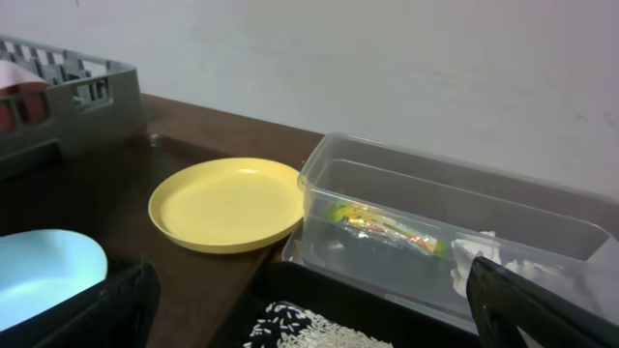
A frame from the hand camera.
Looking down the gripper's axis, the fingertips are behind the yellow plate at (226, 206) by 26.1 cm.
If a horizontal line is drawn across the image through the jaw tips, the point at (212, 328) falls below it.
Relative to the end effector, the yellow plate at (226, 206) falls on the left.
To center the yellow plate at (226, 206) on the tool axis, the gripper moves 10.0 cm to the left and 12.6 cm down.
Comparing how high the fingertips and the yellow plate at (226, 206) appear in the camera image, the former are lower.
